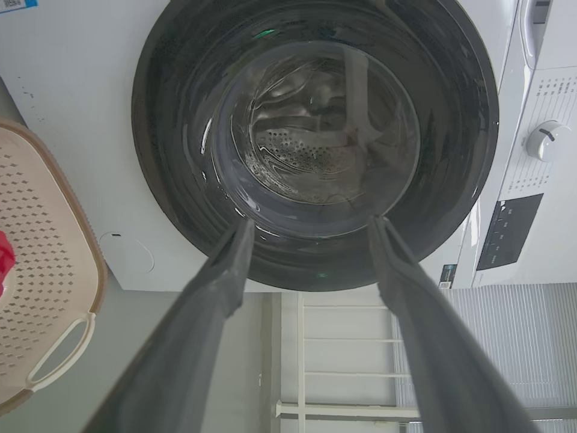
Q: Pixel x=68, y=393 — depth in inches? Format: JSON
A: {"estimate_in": 23}
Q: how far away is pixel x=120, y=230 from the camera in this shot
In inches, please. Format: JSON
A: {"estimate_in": 23}
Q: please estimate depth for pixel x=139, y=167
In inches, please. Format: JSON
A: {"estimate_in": 20}
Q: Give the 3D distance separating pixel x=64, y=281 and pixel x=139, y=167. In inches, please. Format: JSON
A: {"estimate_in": 8}
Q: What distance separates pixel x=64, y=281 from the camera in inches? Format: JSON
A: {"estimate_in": 19}
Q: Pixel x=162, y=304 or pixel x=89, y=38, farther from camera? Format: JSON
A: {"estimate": "pixel x=162, y=304"}
